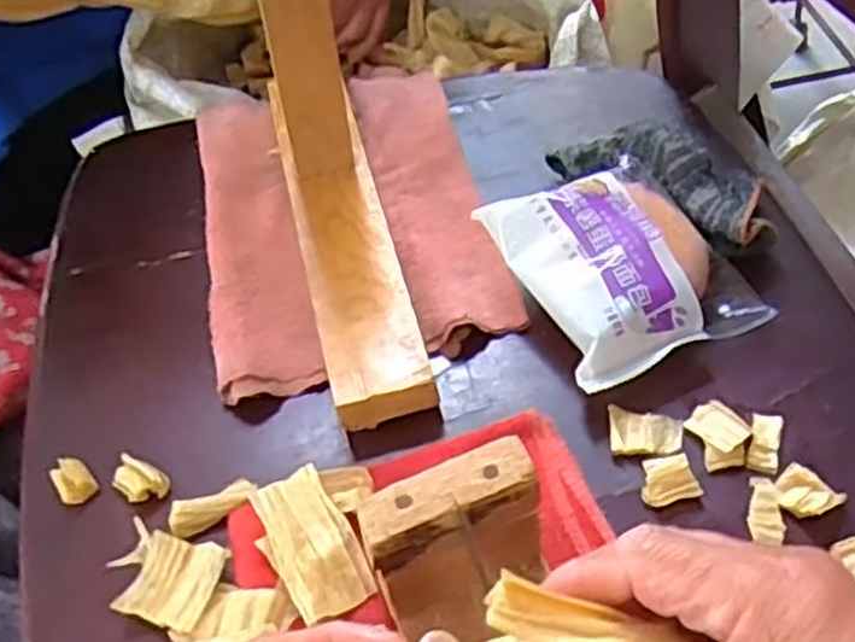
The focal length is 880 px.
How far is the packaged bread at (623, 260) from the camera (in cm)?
43.4
